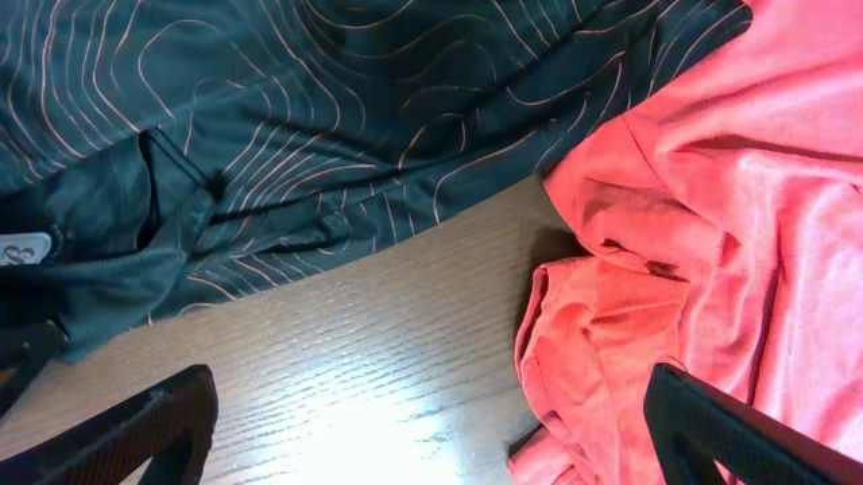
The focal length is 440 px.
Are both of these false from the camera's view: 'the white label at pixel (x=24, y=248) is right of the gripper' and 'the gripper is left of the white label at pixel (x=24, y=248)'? yes
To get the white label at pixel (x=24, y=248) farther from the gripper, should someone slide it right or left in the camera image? left
